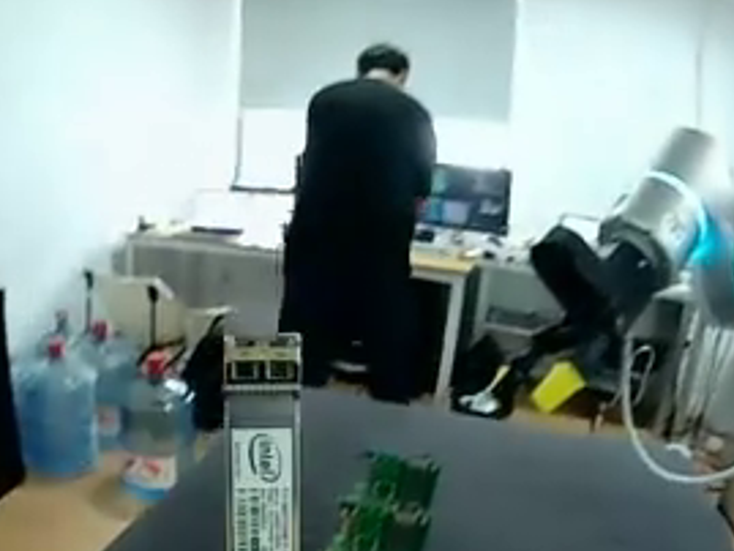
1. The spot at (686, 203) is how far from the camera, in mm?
The depth is 513 mm.
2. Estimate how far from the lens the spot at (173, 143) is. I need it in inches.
It's roughly 125 in from the lens.
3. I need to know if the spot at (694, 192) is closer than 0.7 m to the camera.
Yes
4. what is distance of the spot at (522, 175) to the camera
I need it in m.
3.02 m, roughly.
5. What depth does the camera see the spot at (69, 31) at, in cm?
It's about 223 cm away.
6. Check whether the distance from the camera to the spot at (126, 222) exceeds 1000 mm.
Yes
